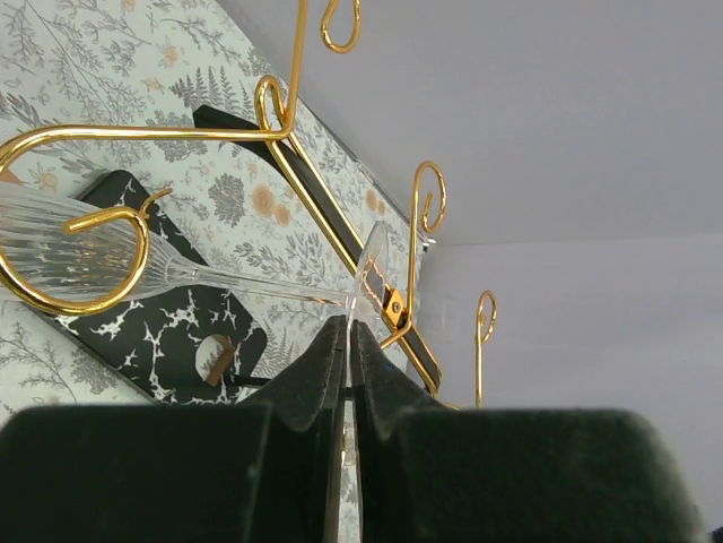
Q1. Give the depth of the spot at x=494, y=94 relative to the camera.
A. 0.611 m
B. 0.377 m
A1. A.

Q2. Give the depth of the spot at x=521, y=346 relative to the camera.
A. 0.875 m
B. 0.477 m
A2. A.

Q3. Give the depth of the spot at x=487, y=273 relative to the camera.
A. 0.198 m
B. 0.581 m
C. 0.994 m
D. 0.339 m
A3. C.

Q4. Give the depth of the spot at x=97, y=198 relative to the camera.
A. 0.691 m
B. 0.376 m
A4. B.

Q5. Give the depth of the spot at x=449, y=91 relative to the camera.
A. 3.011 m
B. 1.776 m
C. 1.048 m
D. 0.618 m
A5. D.

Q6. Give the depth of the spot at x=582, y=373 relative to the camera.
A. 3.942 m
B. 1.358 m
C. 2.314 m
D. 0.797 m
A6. D.

